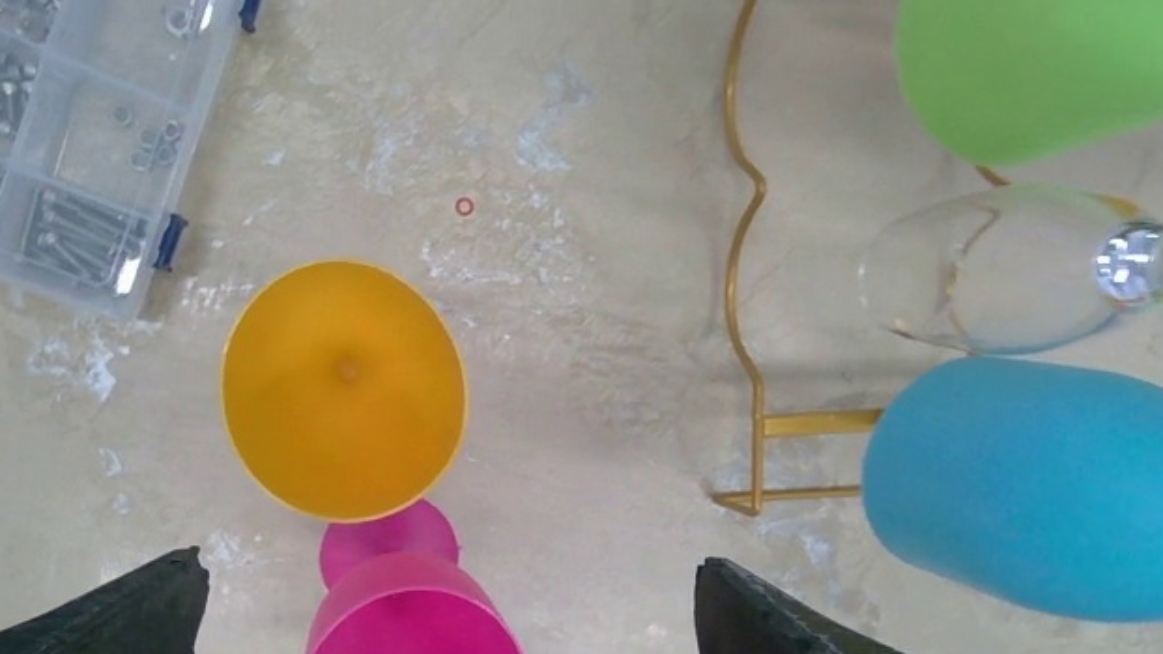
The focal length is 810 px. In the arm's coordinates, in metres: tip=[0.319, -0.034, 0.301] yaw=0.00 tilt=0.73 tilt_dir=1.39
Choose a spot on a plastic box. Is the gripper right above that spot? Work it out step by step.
Plastic box: at (28, 86)
Spot straight below the gripper: (405, 457)
Offset right in the picture ≈ -0.161 m
Offset up in the picture ≈ 0.153 m
Picture right, in the arm's axes = (cos(yaw), sin(yaw)) = (cos(0.00), sin(0.00)) = (1.000, 0.000)
Picture up, in the arm's axes = (-sin(yaw), cos(yaw)) = (0.000, 1.000)
Move = offset right × picture right + offset up × picture up = -0.161 × (1.000, 0.000) + 0.153 × (0.000, 1.000) = (-0.161, 0.153) m
New position = tip + move = (0.319, -0.034) + (-0.161, 0.153) = (0.158, 0.119) m
Distance to move = √((-0.161)² + 0.153²) = 0.222 m
Lined up (within 0.02 m)? 0.222 ≥ 0.02, so no
